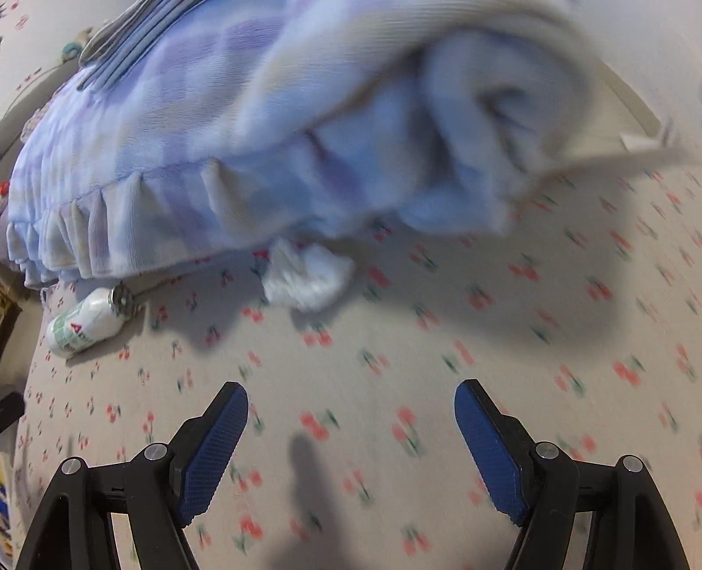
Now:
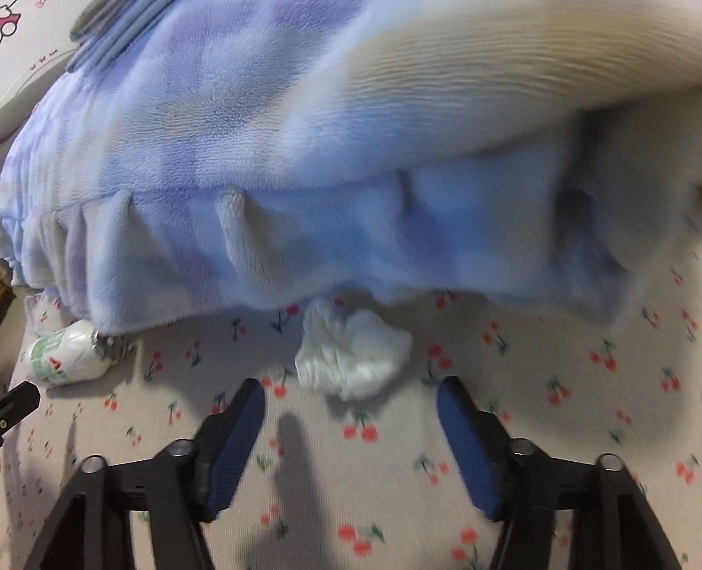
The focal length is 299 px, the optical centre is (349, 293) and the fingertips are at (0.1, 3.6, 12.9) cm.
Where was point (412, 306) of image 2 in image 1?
[355, 240]
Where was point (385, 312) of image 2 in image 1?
[333, 245]
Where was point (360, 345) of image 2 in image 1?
[313, 270]
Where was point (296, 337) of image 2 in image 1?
[266, 270]
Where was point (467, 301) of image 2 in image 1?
[399, 232]
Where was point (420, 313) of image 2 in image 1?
[362, 245]
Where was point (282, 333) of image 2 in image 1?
[258, 275]
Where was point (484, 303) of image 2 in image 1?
[414, 234]
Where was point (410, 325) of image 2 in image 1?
[352, 253]
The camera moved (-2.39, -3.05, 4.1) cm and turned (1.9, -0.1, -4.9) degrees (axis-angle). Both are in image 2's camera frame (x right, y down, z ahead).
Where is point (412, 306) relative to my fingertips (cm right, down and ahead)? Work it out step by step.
Same point in image 1: (355, 240)
Lens distortion: small
Corrected for the turn = (355, 240) rotated by (-1.9, 0.1, 4.9) degrees = (360, 251)
Disparity in y = 251 - 306 = -55 px
Pixels from centre = 251 - 293 = -42 px
Depth = (focal length * move down - pixels from centre * move ahead) / disparity = (299 * (-3.05) - (-42) * 4.1) / (-55) = (-911.95 - (-172.2)) / (-55) = -739.75 / (-55) = 13.4 cm
Right of the camera = (x - centre x) * depth / focal length = (412 - 349) * 13.4 / 299 = 2.8 cm
Down from the camera = (y - centre y) * depth / focal length = (306 - 293) * 13.4 / 299 = 0.6 cm
From the fingertips = (right, down, depth) - fingertips = (2.8, 0.6, 13.4) - (0.1, 3.6, 12.9) = (2.7, -3.0, 0.5) cm
Would closing now pinch that exact spot? no
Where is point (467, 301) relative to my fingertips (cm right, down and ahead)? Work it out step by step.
Same point in image 1: (399, 232)
Lens distortion: too large to triangulate
Estimated depth ~ 13.7 cm
Right of the camera ~ 5.7 cm
Down from the camera ~ 0.4 cm
From the fingertips = (right, down, depth) - fingertips = (5.7, 0.4, 13.7) - (0.1, 3.6, 12.9) = (5.6, -3.2, 0.8) cm
Would closing now pinch that exact spot? no
